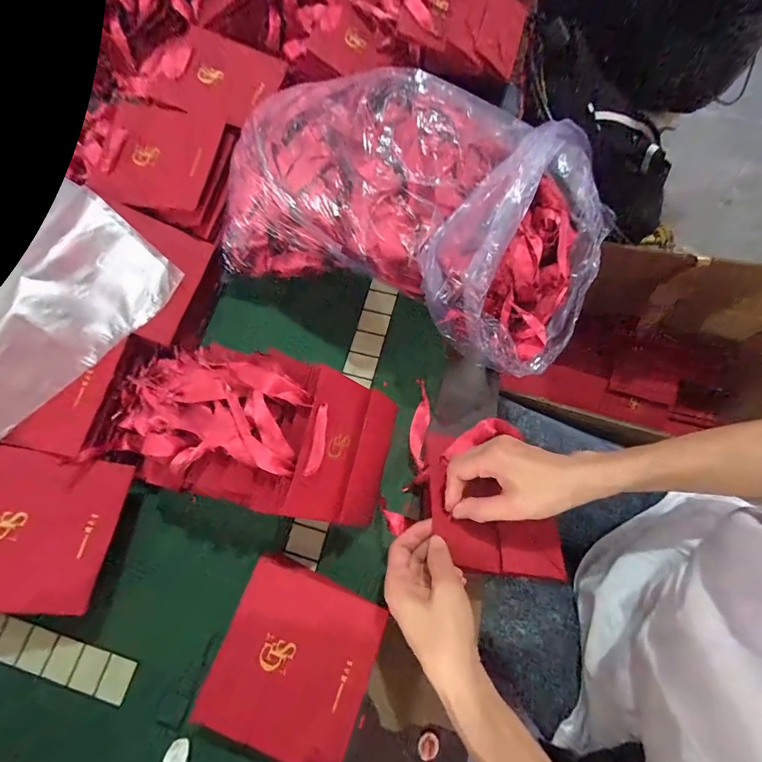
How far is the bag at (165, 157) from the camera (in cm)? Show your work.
Edge pixels: (172, 109), (137, 207)
True span ~ 13.1 cm
Span in the image = sqrt((172 - 137)**2 + (207 - 109)**2) = 104 px
Focal length ~ 370 px
Distance from the camera = focal length * true span / span in the image = 370 * 13.1 / 104 = 46.6 cm
